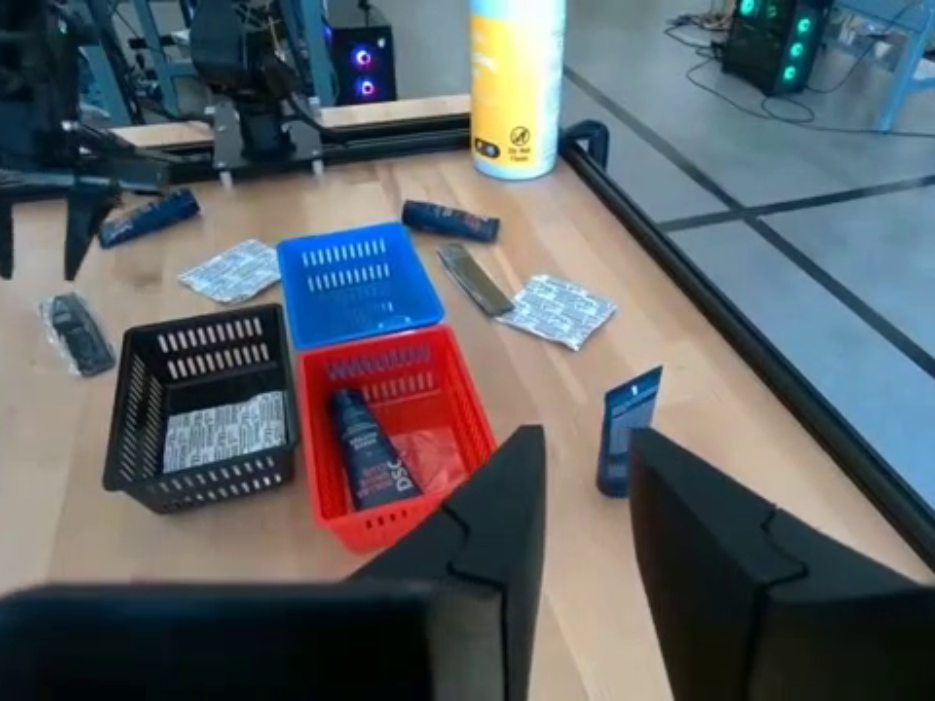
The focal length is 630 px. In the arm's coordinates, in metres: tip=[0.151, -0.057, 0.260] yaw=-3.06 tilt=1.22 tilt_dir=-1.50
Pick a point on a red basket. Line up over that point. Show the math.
Red basket: pixel (404, 367)
Going straight down, the gripper lands: below the picture
Gap right in the picture ≈ -0.104 m
Gap up in the picture ≈ 0.285 m
Picture right, in the arm's axes = (cos(yaw), sin(yaw)) = (cos(-3.06), sin(-3.06)) = (-0.997, -0.082)
Picture up, in the arm's axes = (-sin(yaw), cos(yaw)) = (0.082, -0.997)
Move = gap right · picture right + gap up · picture up = -0.104 · (-0.997, -0.082) + 0.285 · (0.082, -0.997) = (0.127, -0.276) m
Goal = tip + move = (0.151, -0.057) + (0.127, -0.276) = (0.278, -0.333) m
Distance to move = √(0.127² + (-0.276)²) = 0.304 m
Already lined up (within 0.02 m)? 0.304 ≥ 0.02, so no
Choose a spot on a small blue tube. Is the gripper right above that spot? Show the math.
Small blue tube: pixel (634, 398)
Going straight down, the gripper lands: below the picture
Gap right in the picture ≈ 0.054 m
Gap up in the picture ≈ 0.199 m
Picture right, in the arm's axes = (cos(yaw), sin(yaw)) = (cos(-3.06), sin(-3.06)) = (-0.997, -0.082)
Picture up, in the arm's axes = (-sin(yaw), cos(yaw)) = (0.082, -0.997)
Move = gap right · picture right + gap up · picture up = 0.054 · (-0.997, -0.082) + 0.199 · (0.082, -0.997) = (-0.038, -0.203) m
Goal = tip + move = (0.151, -0.057) + (-0.038, -0.203) = (0.113, -0.260) m
Distance to move = √((-0.038)² + (-0.203)²) = 0.207 m
Lined up (within 0.02 m)? 0.207 ≥ 0.02, so no
